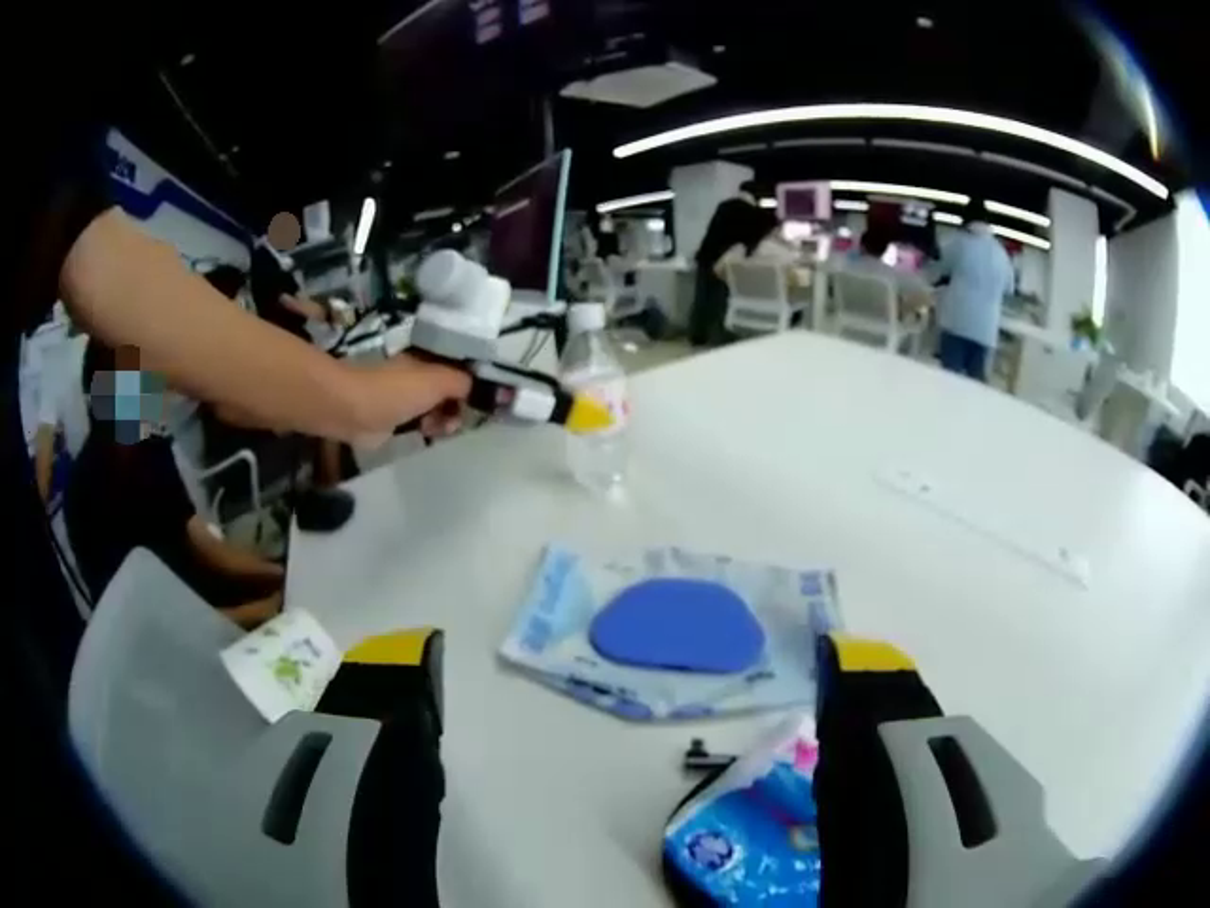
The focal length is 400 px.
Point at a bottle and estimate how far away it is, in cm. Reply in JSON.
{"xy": [590, 369], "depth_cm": 34.0}
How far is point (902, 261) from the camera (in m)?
2.262
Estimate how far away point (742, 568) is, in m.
0.275
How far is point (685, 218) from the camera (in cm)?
460.7
